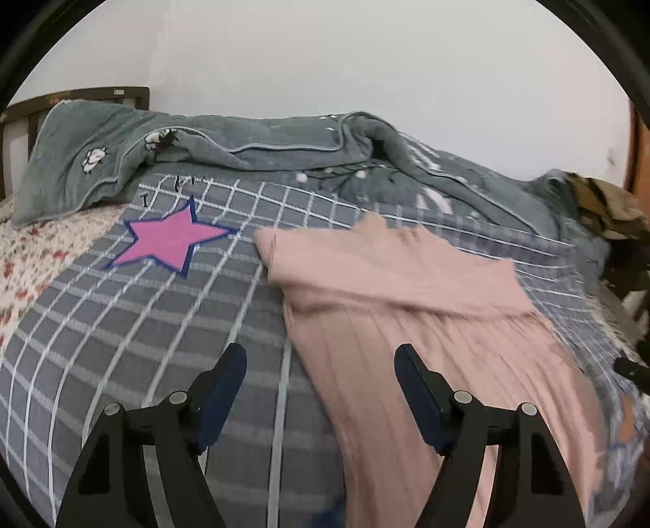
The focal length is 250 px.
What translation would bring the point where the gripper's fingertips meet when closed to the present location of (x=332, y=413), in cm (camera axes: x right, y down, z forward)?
(0.7, 4.6, 0.9)

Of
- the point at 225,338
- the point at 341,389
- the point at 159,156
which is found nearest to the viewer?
the point at 341,389

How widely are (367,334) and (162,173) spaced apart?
0.432 m

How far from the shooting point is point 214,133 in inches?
16.17

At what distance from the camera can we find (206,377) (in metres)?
0.080

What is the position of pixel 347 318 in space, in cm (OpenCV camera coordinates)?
(2.2, 2.9, 20.6)

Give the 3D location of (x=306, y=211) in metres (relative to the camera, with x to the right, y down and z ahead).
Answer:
(-0.024, -0.117, 0.400)

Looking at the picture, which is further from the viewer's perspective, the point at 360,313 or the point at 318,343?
the point at 360,313

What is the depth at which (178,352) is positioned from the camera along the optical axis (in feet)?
0.500

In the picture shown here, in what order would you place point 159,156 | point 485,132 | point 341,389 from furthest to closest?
point 485,132 > point 159,156 > point 341,389

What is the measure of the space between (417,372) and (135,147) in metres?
0.527

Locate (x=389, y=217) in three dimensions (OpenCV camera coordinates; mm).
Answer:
(126, -120, 436)

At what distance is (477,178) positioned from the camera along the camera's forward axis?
19.93 inches

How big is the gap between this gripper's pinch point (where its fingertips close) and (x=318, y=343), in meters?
0.050

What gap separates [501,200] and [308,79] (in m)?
0.695

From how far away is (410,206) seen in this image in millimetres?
442

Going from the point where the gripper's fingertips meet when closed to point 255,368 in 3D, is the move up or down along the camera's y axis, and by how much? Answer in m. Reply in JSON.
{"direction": "down", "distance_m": 0.023}

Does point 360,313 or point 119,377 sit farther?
point 360,313

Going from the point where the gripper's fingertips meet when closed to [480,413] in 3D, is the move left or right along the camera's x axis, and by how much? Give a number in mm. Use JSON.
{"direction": "right", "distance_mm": 51}

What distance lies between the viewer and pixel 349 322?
0.203 metres

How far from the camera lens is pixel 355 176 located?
0.435 metres

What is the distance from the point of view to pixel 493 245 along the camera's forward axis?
17.16 inches

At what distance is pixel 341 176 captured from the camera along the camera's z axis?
43.6 centimetres

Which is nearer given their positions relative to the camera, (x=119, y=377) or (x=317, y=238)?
(x=119, y=377)

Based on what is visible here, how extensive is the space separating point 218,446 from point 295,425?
1.90 inches

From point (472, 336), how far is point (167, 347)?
0.272 metres

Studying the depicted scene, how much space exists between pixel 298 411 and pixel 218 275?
160 mm
